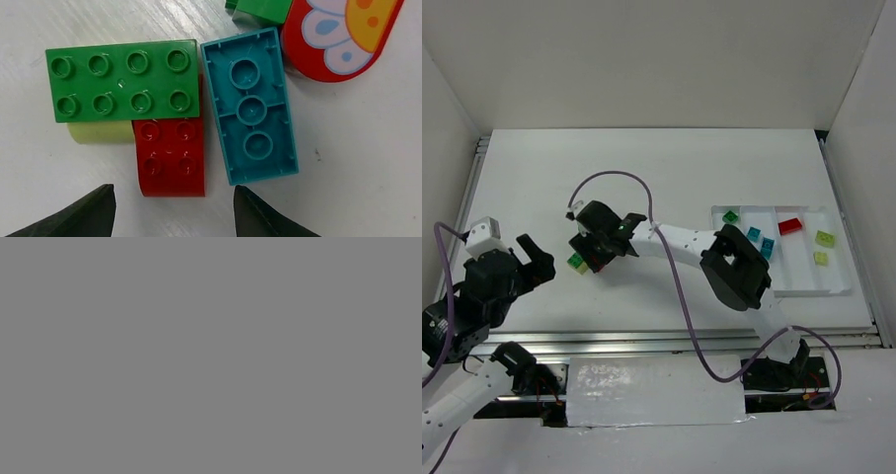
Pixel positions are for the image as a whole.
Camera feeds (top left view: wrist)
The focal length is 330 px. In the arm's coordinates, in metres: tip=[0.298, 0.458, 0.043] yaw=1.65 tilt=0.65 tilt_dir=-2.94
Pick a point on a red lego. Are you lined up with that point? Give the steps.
Red lego: pixel (171, 157)
Going straight down, the gripper lands at: (174, 188)
Offset right in the picture ≈ -0.002 m
Offset up in the picture ≈ 0.015 m
Picture right, in the arm's axes = (cos(yaw), sin(yaw)) = (cos(1.65), sin(1.65)) = (-0.079, 0.997)
Picture up, in the arm's axes = (-sin(yaw), cos(yaw)) = (-0.997, -0.079)
Move = offset right · picture right + offset up · picture up = -0.002 · (-0.079, 0.997) + 0.015 · (-0.997, -0.079) = (-0.015, -0.003) m
New position = tip + move = (0.298, 0.458) + (-0.015, -0.003) = (0.283, 0.455) m
Distance to move = √((-0.015)² + (-0.003)²) = 0.015 m
Lined up (within 0.02 m)? 0.015 < 0.02, so yes
